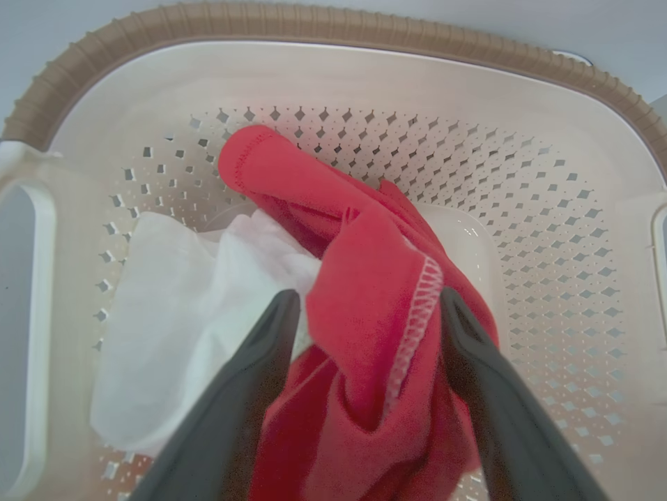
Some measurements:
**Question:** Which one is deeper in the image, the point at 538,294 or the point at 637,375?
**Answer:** point at 538,294

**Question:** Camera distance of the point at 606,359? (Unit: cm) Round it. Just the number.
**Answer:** 20

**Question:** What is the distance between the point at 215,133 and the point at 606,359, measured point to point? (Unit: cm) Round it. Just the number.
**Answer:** 28

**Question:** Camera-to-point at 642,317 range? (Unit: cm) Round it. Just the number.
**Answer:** 19

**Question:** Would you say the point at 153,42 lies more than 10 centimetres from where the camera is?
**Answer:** Yes

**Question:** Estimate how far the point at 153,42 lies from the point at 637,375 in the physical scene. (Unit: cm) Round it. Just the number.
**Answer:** 30

